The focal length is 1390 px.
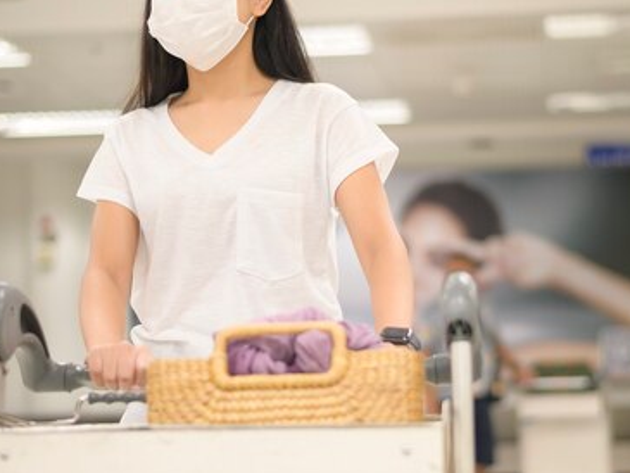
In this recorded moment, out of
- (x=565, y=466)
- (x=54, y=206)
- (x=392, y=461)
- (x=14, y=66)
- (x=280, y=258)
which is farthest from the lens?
(x=54, y=206)

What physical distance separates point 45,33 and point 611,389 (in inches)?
290

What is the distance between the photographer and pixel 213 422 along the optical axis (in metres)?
1.45

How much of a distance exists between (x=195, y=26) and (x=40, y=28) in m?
8.04

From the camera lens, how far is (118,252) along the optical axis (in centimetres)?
194

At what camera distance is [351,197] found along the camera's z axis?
187 cm

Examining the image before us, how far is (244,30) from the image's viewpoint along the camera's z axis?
1936 mm

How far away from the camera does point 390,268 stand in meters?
1.85

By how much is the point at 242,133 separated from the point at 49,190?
13.5 meters

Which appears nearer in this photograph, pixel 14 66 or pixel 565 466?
pixel 565 466

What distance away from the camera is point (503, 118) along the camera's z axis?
546 inches

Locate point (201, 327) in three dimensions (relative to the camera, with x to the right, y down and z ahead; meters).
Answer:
(-0.15, 0.12, 1.83)

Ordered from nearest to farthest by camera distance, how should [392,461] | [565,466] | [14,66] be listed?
[392,461] < [565,466] < [14,66]

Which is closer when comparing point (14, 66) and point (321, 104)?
point (321, 104)

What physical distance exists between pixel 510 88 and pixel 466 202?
251 cm

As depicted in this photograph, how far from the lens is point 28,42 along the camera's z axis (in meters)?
10.2

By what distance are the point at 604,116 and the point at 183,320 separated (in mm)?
12430

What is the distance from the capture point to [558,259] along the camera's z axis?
1441 centimetres

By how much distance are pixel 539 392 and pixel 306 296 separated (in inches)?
297

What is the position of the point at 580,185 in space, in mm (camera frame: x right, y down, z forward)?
(2788, -534, 14507)

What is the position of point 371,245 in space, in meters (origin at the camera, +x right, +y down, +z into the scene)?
(0.08, 0.01, 1.87)

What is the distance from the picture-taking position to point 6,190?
1526 centimetres

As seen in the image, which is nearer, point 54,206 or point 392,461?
point 392,461
